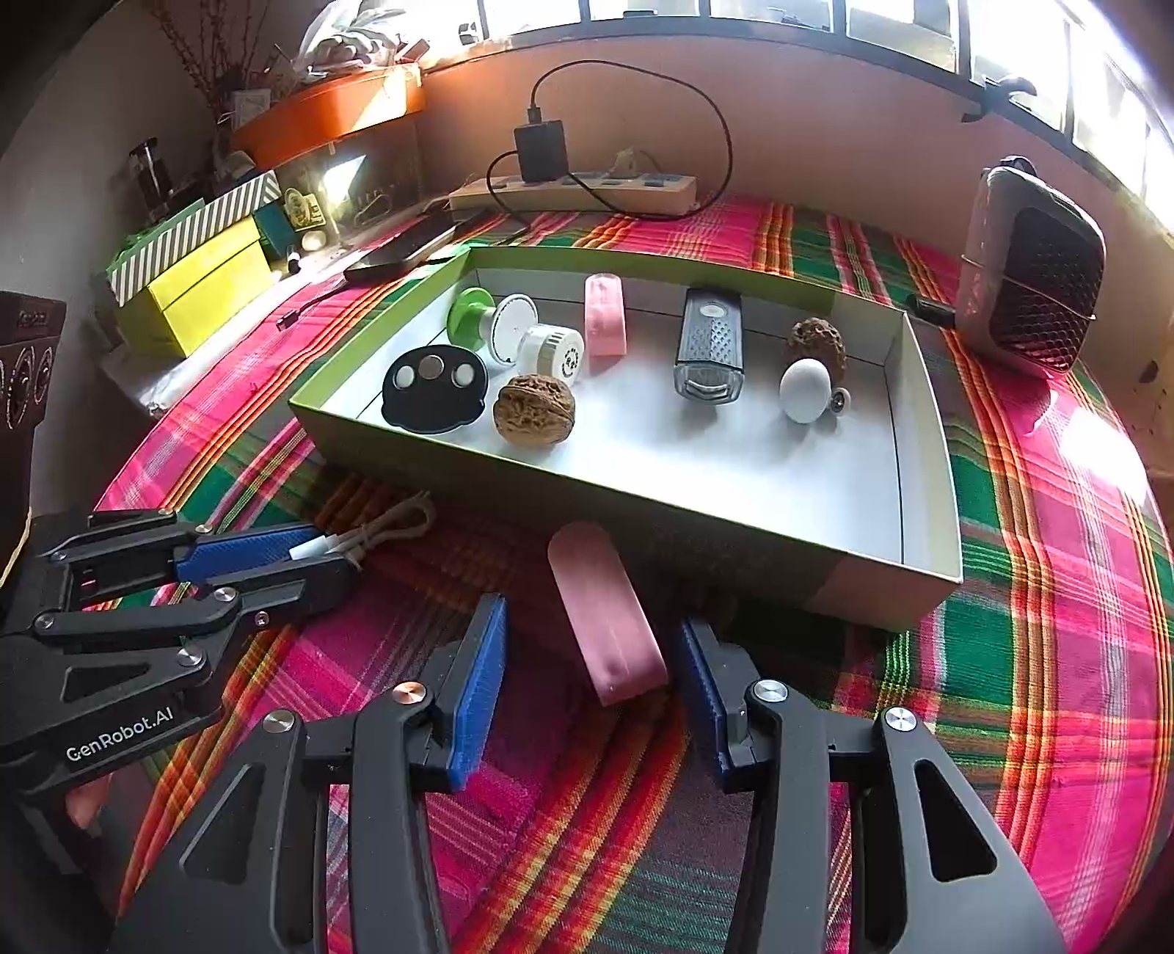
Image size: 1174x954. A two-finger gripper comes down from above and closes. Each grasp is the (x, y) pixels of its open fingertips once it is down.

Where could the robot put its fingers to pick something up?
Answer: [[465, 434], [620, 427]]

